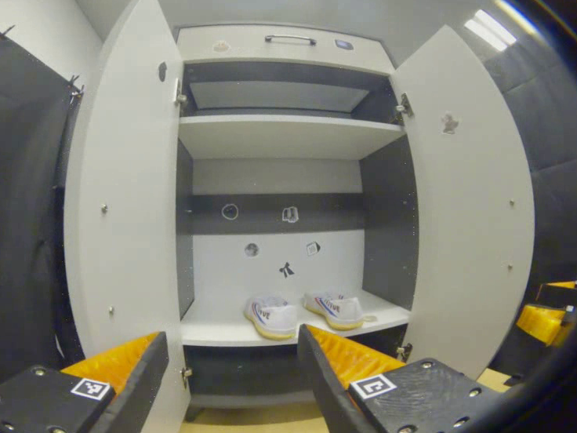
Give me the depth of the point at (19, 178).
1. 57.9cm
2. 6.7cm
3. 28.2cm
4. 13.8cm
1

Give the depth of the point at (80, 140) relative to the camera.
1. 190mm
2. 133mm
2

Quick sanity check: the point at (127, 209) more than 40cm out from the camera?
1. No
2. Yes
1

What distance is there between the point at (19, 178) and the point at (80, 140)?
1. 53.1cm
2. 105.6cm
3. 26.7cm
2

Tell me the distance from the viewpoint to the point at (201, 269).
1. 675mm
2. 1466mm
1

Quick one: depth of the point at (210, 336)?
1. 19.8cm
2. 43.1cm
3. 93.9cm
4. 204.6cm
2

